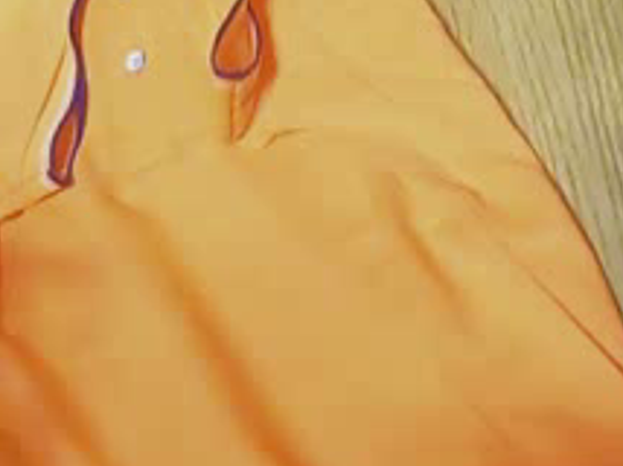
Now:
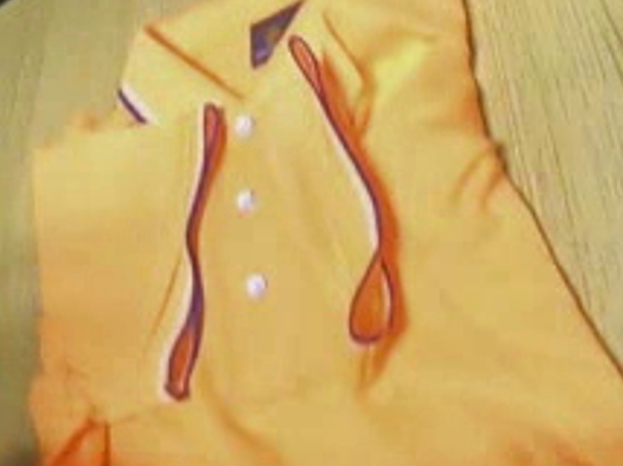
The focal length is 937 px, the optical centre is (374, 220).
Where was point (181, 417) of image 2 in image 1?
[66, 204]
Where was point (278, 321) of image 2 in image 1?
[154, 89]
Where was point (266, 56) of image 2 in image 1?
out of view
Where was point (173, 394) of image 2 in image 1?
[56, 180]
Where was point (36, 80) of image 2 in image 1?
out of view
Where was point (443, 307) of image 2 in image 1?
[313, 48]
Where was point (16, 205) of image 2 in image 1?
out of view
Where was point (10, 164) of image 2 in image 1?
out of view
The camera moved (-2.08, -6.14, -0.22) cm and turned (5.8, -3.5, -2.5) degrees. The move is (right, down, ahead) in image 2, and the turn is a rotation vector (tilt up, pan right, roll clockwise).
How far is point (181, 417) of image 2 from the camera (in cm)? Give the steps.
Match in image 1: (66, 204)
Lens distortion: too large to triangulate
Estimated depth: about 32.7 cm
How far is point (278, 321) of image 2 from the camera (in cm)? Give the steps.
Match in image 1: (154, 89)
Lens distortion: too large to triangulate
Estimated depth: about 32.4 cm
